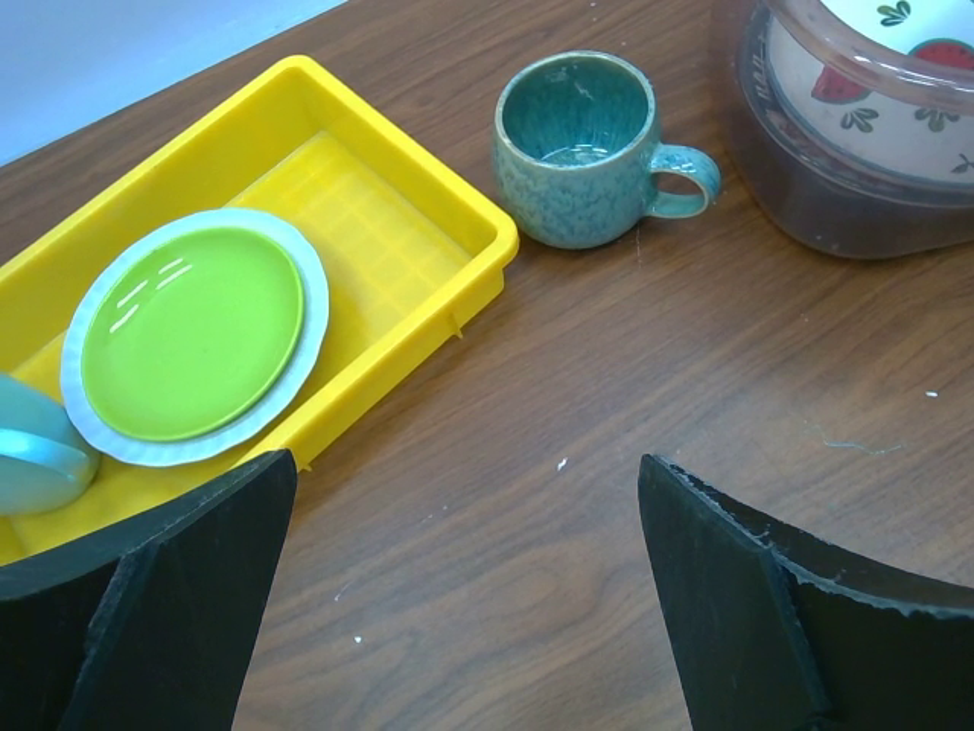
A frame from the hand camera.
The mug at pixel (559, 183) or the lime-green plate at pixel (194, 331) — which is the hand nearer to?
The mug.

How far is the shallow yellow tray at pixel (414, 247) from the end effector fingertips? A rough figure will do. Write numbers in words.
Thirty centimetres.

